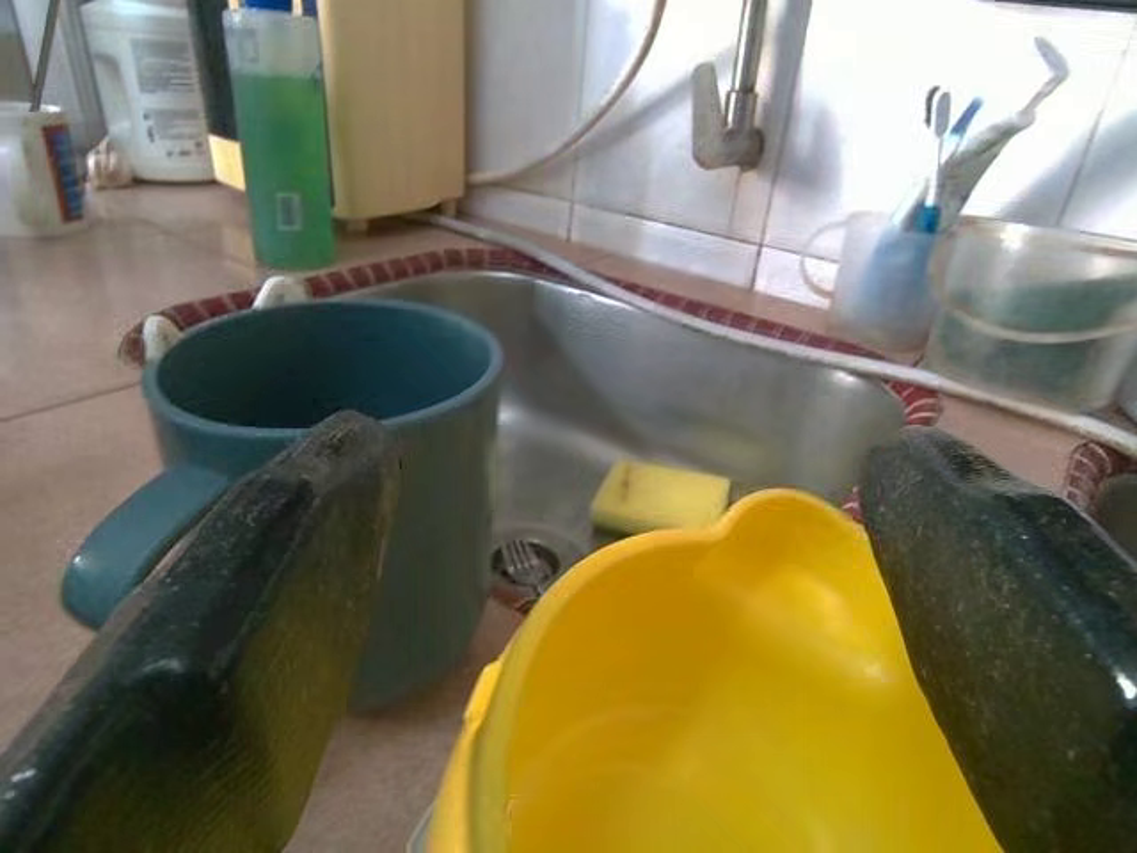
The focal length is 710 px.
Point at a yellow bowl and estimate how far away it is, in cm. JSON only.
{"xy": [622, 745], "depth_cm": 13.7}
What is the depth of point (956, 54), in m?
0.46
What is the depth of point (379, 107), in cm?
59.6
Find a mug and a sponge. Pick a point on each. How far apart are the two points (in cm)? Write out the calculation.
Mug: pixel (41, 182), depth ≈ 55.2 cm
Sponge: pixel (642, 498), depth ≈ 54.1 cm
Gap in the image plane ≈ 52.6 cm
Depth gap = 55.2 - 54.1 = 1.1 cm
Total distance = √(gap in the image plane² + depth gap²) = √(52.6² + 1.1²) = 52.6 cm
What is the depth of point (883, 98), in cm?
49.0
